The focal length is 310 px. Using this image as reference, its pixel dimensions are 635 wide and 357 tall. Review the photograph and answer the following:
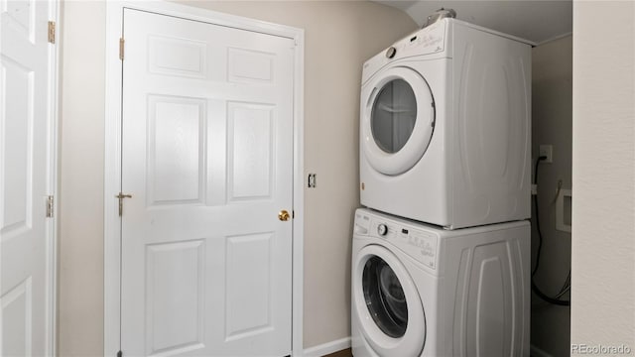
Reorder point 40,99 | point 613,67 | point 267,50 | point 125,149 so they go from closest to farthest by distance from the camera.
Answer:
point 613,67
point 40,99
point 125,149
point 267,50

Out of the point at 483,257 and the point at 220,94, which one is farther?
the point at 220,94

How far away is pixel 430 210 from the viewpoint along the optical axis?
133 centimetres

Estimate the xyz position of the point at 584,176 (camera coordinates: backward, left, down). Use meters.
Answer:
(-0.43, -0.36, 0.00)

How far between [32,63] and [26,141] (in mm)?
278

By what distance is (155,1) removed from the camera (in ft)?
4.89

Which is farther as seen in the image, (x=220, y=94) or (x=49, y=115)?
(x=220, y=94)

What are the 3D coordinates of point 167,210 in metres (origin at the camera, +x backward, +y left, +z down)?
(-1.55, 0.75, 0.16)

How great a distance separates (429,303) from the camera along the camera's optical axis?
1279 mm

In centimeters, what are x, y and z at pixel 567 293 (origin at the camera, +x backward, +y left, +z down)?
(-175, -140, 64)

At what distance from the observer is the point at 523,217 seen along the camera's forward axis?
1.52m

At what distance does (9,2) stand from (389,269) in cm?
181

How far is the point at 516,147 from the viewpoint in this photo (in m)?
1.47

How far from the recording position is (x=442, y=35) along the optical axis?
1287 mm

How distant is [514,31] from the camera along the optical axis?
76.5 inches

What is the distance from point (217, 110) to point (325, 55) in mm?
744

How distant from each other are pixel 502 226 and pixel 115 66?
6.30 feet

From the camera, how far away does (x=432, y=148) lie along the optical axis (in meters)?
1.32

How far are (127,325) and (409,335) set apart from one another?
131 cm

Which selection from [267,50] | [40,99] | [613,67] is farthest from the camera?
[267,50]

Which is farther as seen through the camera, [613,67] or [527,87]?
[527,87]

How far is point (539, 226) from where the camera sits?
1.94m

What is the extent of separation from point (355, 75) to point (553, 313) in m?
1.85
